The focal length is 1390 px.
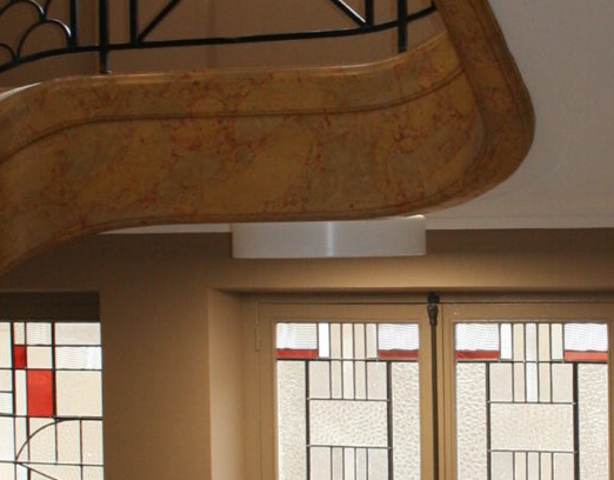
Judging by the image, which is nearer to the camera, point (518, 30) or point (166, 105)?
point (518, 30)

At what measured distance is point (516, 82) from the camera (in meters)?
2.67

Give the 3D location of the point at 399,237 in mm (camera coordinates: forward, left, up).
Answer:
(3964, -264, 8)

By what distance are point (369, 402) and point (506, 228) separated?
100 cm

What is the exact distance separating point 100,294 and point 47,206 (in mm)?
1879

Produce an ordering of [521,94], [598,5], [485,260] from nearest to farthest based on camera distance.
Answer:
1. [598,5]
2. [521,94]
3. [485,260]

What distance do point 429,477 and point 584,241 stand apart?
119 centimetres

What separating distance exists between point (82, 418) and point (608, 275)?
2.37m

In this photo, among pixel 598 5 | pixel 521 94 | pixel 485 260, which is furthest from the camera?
pixel 485 260

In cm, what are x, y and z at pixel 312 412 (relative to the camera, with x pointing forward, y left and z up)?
(580, -2, -72)

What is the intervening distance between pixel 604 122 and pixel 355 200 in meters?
0.89

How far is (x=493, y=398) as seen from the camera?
551 centimetres

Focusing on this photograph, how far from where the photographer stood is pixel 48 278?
19.1ft

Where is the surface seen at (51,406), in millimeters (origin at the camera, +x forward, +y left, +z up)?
(6148, 1092, -719)

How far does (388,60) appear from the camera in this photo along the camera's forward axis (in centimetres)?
349

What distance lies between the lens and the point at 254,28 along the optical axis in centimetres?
554

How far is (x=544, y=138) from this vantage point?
3.03 metres

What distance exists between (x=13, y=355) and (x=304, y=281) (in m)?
1.48

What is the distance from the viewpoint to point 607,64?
2488 mm

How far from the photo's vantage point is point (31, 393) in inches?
243

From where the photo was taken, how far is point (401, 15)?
11.8ft

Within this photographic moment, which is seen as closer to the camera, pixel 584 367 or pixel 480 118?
pixel 480 118

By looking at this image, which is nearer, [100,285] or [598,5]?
[598,5]
